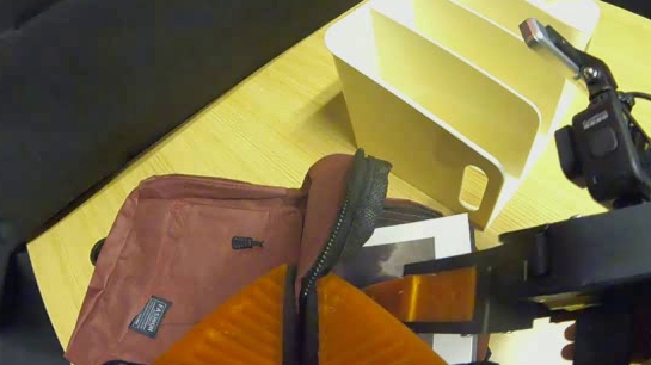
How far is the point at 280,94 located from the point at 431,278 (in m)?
0.48

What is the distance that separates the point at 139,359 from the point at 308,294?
289 millimetres

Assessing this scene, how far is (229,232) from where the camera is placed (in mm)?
382

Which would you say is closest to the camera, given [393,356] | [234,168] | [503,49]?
[393,356]

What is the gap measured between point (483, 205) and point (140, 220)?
374 mm

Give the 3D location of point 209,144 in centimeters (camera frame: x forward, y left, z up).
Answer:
(54.9, 17.3, 6.1)

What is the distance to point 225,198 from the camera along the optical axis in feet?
1.32

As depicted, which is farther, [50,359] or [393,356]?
[50,359]

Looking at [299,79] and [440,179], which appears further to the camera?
[299,79]

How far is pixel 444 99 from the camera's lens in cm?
42.8

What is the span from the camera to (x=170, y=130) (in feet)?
1.82

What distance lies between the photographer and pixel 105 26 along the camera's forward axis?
0.34 meters

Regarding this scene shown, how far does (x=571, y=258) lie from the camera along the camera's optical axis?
0.350ft

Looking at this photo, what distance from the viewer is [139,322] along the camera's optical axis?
326mm

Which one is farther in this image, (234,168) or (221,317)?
(234,168)

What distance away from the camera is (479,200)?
1.408 feet

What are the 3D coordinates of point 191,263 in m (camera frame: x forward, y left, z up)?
(0.364, 0.132, -0.097)

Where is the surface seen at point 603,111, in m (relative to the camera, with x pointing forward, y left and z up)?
(0.147, -0.137, 0.031)

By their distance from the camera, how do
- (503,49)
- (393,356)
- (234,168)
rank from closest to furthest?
1. (393,356)
2. (503,49)
3. (234,168)

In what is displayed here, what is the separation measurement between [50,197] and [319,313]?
52.6 cm

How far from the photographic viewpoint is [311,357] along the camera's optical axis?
0.10 m

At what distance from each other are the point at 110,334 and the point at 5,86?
326 mm

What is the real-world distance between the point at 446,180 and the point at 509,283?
0.29 metres
